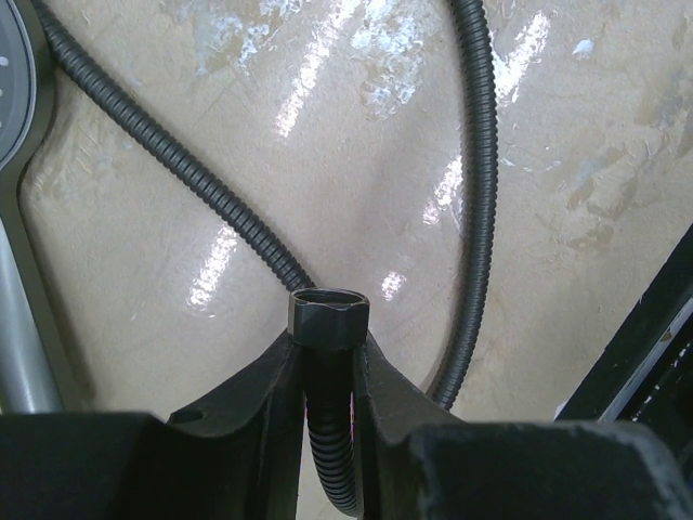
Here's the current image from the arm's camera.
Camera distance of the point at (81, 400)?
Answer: 238 millimeters
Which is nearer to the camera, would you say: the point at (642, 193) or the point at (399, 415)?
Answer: the point at (399, 415)
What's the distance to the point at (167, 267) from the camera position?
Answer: 222 millimeters
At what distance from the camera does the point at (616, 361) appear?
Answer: 250 millimeters
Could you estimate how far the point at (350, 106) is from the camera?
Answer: 208 millimeters
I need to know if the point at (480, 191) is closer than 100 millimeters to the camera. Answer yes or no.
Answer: no
